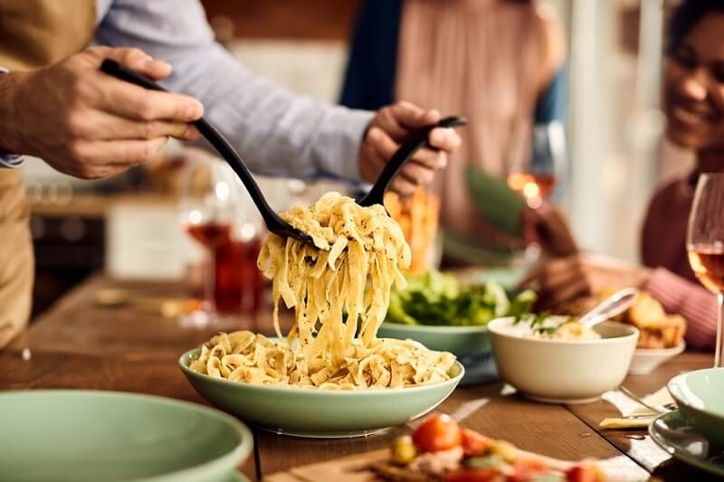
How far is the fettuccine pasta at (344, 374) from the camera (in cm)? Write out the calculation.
Edges: (193, 356), (453, 369)
Actual size across the line of sight ≈ 29.1 cm
Size in the image = √((453 − 193)² + (369 − 356)²) = 260 px
Focal length ≈ 900 px
Distance from the camera = focal length × actual size / size in the image = 900 × 29.1 / 260 = 100.7 cm
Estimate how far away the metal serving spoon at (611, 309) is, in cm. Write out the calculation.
Edges: (580, 324), (637, 290)
Actual size across the line of sight ≈ 9.7 cm
Size in the image = √((637 − 580)² + (324 − 290)²) = 66 px
Distance from the camera = focal length × actual size / size in the image = 900 × 9.7 / 66 = 132.3 cm
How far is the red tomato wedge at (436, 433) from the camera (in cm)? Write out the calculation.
Edges: (412, 434), (461, 433)
Actual size across the line of sight ≈ 4.3 cm
Size in the image = √((461 − 412)² + (434 − 433)²) = 49 px
Distance from the camera = focal length × actual size / size in the image = 900 × 4.3 / 49 = 79.0 cm
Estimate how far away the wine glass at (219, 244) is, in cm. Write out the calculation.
Edges: (212, 160), (215, 312)
Actual size across the line of sight ≈ 33.1 cm
Size in the image = √((215 − 212)² + (312 − 160)²) = 152 px
Distance from the camera = focal length × actual size / size in the image = 900 × 33.1 / 152 = 196.0 cm
